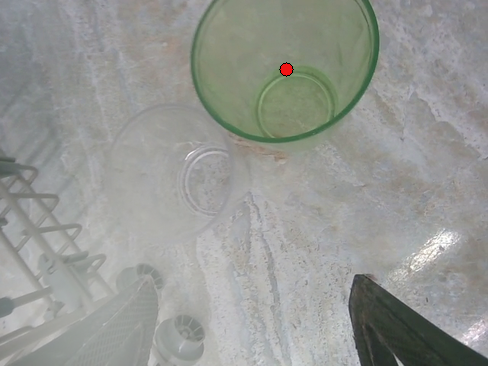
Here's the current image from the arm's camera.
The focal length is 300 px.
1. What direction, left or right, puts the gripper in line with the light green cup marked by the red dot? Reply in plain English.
It's right for the light green cup marked by the red dot.
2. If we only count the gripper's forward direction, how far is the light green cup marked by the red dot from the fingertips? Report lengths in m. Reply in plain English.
That'd be 0.167 m.
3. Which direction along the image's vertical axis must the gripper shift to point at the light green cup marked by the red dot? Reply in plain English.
Go up.
